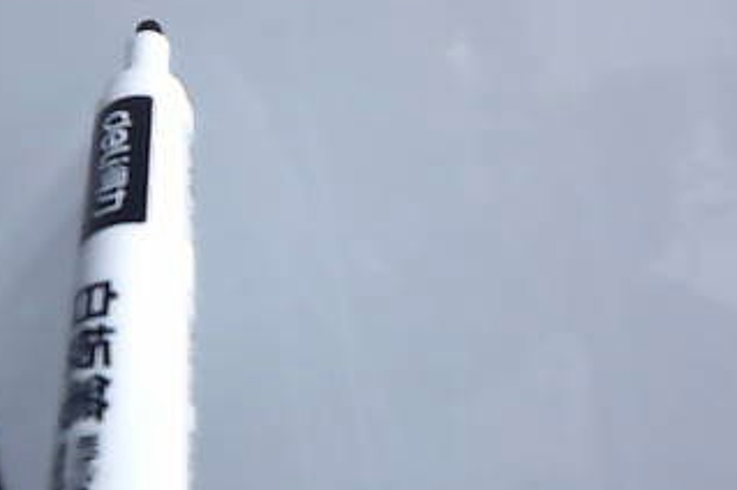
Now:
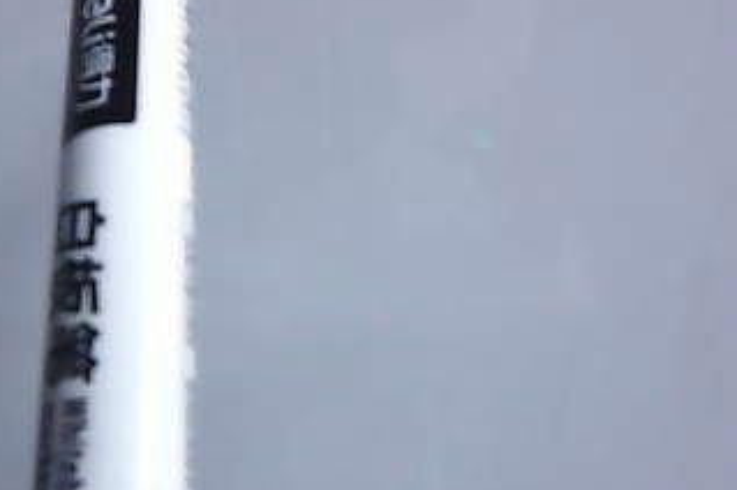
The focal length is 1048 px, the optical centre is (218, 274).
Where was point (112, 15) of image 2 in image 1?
moved
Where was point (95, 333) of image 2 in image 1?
moved
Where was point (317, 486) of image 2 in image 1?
out of view
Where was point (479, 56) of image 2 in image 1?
out of view
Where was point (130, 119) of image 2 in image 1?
moved
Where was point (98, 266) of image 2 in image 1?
moved
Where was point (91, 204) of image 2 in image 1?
moved
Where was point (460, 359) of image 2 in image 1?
out of view
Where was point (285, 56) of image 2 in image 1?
out of view
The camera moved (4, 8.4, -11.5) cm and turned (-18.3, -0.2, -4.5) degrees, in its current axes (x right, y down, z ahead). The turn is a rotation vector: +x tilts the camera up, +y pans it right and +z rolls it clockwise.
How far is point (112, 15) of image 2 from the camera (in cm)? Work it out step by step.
Same point in image 1: it moved, so can't triangulate
Depth by eye: about 11.8 cm
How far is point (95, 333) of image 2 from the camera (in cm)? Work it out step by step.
Same point in image 1: it moved, so can't triangulate
Depth by eye: about 9.9 cm
